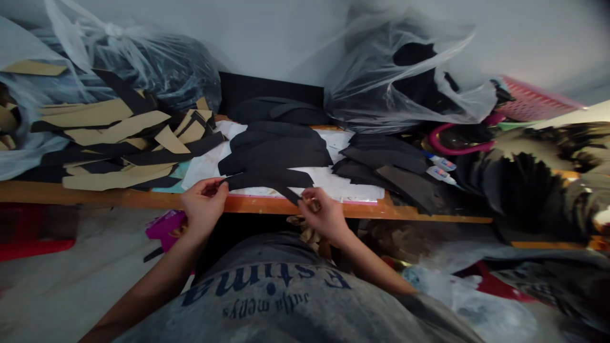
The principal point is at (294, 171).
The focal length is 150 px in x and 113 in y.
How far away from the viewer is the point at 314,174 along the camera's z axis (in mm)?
405

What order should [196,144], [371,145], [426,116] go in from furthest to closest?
[371,145], [196,144], [426,116]

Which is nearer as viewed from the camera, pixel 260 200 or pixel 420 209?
pixel 260 200

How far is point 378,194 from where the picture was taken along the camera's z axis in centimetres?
40.9

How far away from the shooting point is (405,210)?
15.79 inches

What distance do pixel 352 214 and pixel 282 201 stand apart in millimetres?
179

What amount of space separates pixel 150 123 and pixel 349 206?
56.2 cm

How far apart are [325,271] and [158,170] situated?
41.6cm

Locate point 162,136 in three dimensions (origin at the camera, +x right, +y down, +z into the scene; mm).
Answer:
(-294, -103, 335)

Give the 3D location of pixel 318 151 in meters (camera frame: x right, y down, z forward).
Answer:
(0.068, -0.069, 0.405)

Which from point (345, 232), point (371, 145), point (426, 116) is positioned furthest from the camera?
point (371, 145)

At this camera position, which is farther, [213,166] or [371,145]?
[371,145]

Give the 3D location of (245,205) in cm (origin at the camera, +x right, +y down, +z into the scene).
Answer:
(-11.1, 10.8, 34.5)

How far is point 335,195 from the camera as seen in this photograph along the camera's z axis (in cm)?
38.7

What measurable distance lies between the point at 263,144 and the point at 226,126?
5.90 inches

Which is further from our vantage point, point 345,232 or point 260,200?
point 260,200

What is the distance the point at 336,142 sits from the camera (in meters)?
0.456

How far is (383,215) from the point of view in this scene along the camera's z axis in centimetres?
38.3

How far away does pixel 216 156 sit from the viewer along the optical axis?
0.387 meters

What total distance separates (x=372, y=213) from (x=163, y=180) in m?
0.509

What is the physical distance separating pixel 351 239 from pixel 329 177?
0.198m

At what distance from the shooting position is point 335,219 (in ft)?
0.855

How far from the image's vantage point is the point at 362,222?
1219 millimetres
